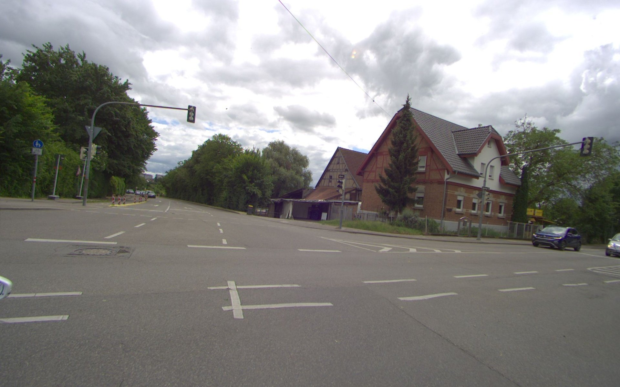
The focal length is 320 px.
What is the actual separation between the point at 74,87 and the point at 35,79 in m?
3.21

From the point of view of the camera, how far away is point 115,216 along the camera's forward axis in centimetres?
1369

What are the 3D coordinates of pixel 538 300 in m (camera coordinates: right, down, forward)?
(4.77, 2.00, 6.70)

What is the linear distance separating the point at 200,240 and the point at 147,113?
144 feet

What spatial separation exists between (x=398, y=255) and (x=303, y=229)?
30.3 ft

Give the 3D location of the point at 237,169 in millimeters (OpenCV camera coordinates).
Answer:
(-8752, -3740, 37636)

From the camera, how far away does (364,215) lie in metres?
32.8

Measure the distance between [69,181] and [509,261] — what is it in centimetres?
2827

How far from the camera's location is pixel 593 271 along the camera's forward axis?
491 inches

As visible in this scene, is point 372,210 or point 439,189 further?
point 372,210

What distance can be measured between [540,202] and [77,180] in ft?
151

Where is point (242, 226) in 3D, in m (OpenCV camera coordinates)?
(-3.55, 1.19, 16.39)

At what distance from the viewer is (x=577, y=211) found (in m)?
40.6

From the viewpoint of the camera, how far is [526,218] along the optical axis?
2903 centimetres

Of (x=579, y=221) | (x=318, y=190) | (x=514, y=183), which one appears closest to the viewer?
(x=514, y=183)

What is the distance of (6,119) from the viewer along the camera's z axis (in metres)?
18.0

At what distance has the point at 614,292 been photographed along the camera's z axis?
869 cm

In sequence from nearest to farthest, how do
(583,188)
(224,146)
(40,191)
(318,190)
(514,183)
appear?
(40,191) < (514,183) < (583,188) < (318,190) < (224,146)

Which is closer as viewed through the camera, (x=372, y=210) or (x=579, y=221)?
(x=372, y=210)

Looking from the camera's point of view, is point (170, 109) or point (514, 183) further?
point (514, 183)

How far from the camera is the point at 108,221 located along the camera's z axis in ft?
38.4

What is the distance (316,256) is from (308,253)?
57 cm

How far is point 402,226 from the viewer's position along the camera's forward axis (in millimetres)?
21598
